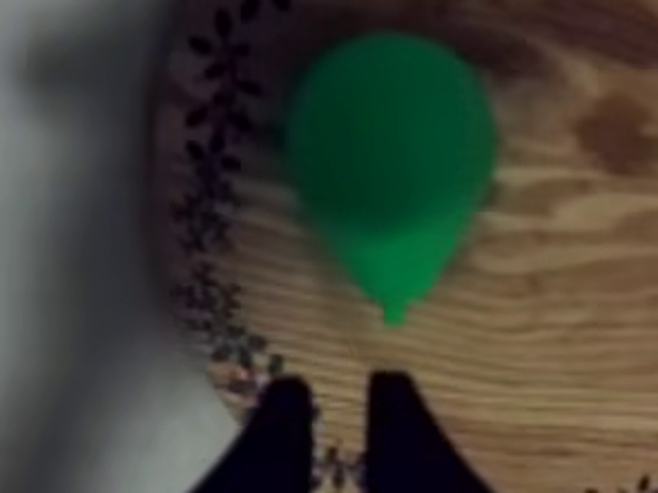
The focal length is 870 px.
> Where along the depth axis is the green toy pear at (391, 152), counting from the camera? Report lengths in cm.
23.3 cm
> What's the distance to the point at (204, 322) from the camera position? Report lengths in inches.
11.3 in
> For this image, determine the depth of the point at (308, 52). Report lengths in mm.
268 mm
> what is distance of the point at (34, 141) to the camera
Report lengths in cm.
27.3 cm
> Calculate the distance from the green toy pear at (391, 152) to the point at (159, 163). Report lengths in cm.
8.0 cm
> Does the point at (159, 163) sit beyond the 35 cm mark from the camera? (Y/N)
N
